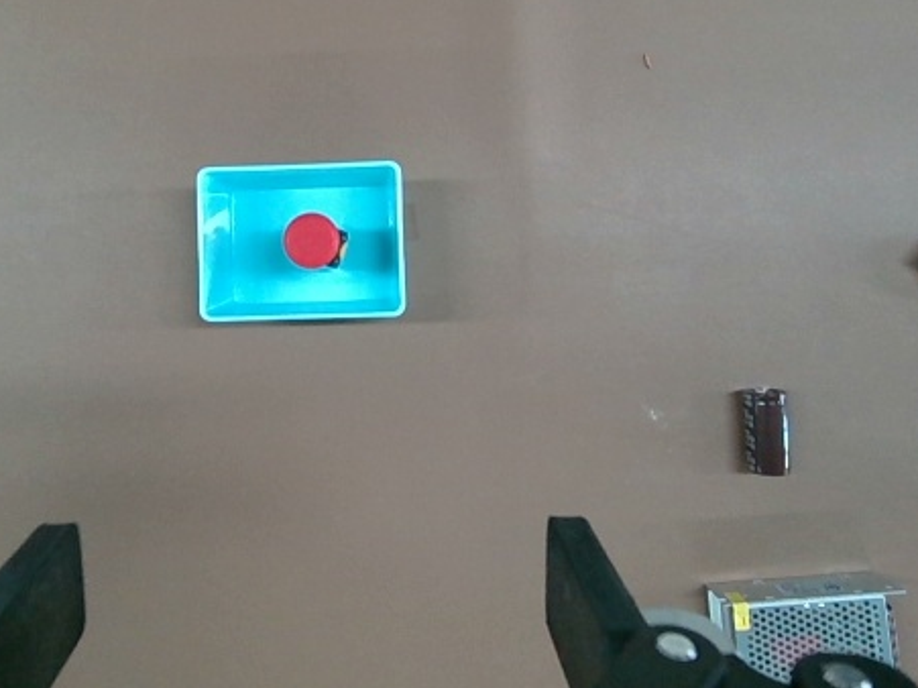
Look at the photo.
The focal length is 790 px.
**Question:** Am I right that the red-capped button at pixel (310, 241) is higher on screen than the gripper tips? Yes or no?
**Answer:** Yes

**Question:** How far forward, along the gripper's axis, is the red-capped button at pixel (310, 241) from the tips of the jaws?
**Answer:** Around 37.9 centimeters

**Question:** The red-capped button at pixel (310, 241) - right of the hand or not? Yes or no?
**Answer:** No

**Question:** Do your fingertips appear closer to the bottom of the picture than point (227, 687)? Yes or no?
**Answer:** No

